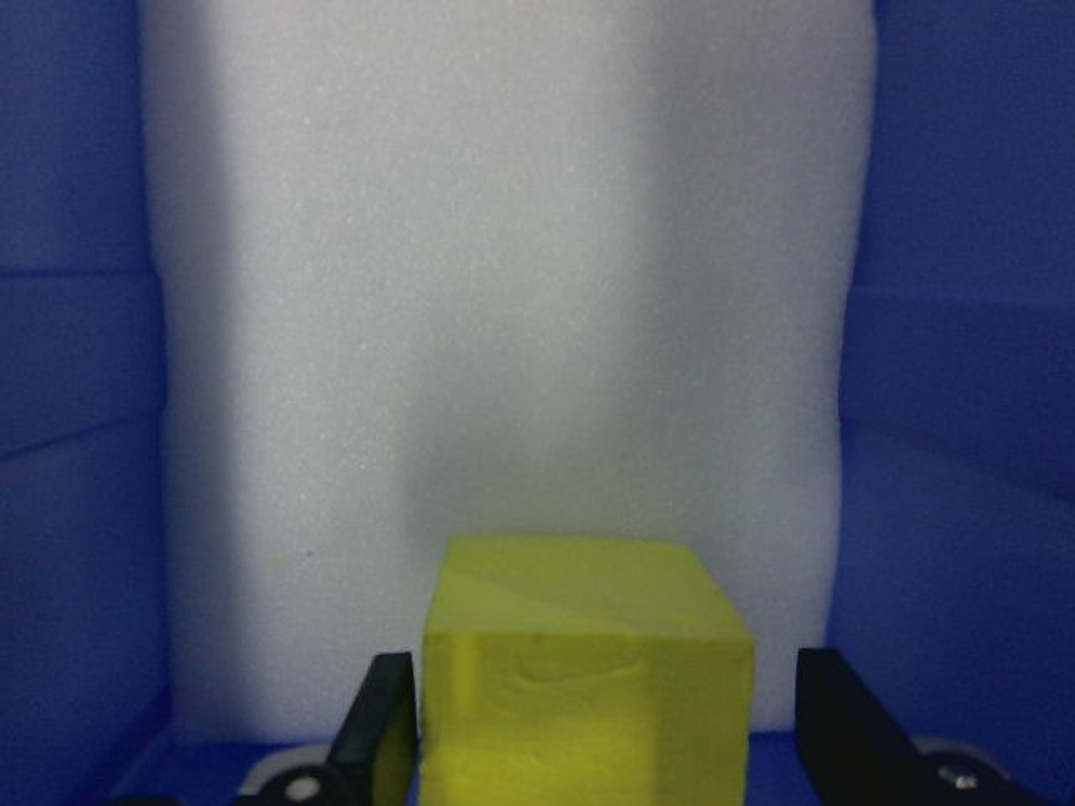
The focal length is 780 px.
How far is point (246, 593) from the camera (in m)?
0.197
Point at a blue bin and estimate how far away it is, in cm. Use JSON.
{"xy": [953, 605], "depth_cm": 15.6}
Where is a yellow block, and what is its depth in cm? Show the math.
Pixel: (588, 675)
Edge pixels: (424, 671), (751, 671)
Span in the image = 751 - 424 = 327 px
True span ≈ 6.0 cm
Distance = focal length * true span / span in the image = 780 * 6.0 / 327 = 14.3 cm
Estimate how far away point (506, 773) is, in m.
0.143
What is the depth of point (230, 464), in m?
0.193
